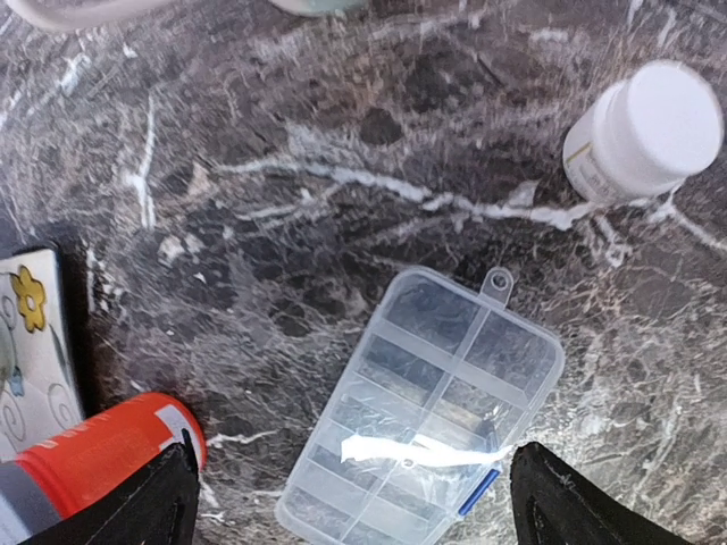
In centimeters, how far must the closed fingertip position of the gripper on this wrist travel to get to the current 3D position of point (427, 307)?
6.9

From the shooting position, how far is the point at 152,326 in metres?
0.18

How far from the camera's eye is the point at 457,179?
0.14 metres

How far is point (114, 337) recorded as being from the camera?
0.19m

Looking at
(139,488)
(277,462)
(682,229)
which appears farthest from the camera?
(277,462)

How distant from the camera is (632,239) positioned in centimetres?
12.1

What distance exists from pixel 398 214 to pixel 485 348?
60 millimetres

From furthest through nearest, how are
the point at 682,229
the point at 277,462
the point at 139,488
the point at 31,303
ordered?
the point at 31,303, the point at 277,462, the point at 682,229, the point at 139,488

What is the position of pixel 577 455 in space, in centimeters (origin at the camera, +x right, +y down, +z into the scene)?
(9.3, 7.6, 13.1)

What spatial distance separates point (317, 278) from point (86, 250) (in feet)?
0.48

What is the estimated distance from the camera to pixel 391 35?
0.452 ft

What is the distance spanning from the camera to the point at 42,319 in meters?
0.20

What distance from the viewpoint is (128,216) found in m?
0.18

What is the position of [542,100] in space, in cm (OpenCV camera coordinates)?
(7.1, -6.5, 12.5)

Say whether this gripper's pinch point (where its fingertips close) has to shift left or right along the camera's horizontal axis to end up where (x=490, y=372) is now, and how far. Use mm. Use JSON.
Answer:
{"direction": "right", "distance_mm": 52}

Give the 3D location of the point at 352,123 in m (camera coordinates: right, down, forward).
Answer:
(0.000, -0.059, 0.145)

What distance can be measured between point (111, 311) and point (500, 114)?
0.21m

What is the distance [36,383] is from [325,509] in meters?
0.22

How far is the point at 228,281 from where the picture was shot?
0.17 m

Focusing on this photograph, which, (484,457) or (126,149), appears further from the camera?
(126,149)

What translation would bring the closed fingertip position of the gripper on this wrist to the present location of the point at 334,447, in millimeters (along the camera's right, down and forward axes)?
(-8, 24, 64)

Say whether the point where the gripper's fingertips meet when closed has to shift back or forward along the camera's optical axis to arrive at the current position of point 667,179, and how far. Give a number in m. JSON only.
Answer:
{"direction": "back", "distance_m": 0.020}

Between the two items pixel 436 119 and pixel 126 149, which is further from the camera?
pixel 126 149

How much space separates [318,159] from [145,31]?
5.54 inches

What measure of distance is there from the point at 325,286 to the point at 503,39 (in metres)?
0.12

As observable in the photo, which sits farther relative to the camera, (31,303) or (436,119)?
(31,303)

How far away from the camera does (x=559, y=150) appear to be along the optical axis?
0.13m
